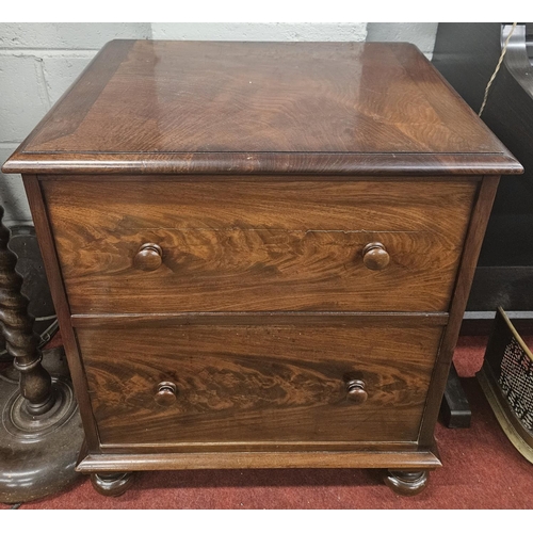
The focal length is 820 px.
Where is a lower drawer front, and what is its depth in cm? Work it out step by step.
Position in the image: (256, 383)
Edge pixels: (90, 386), (429, 383)
Apparent span = √((429 - 90)² + (386 - 383)²) = 339 px
Physical span ≈ 53.4 cm
Depth = focal length × physical span / apparent span = 820 × 53.4 / 339 = 129.2 cm
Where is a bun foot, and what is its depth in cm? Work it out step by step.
Position in the image: (406, 482)
Edge pixels: (384, 480), (426, 482)
Apparent span = √((426 - 384)² + (482 - 480)²) = 42 px
Physical span ≈ 7.4 cm
Depth = focal length × physical span / apparent span = 820 × 7.4 / 42 = 144.5 cm
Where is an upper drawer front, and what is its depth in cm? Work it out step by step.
Position in the image: (257, 244)
Edge pixels: (59, 244), (462, 244)
Apparent span = 462 - 59 = 403 px
Physical span ≈ 56.4 cm
Depth = focal length × physical span / apparent span = 820 × 56.4 / 403 = 114.8 cm
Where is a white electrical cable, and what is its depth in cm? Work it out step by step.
Position in the image: (497, 68)
Edge pixels: (478, 115), (515, 22)
Apparent span = √((515 - 478)² + (115 - 22)²) = 100 px
Physical span ≈ 16.3 cm
Depth = focal length × physical span / apparent span = 820 × 16.3 / 100 = 133.7 cm
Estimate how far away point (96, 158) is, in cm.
107.3
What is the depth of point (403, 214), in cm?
113.0
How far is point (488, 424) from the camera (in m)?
1.592
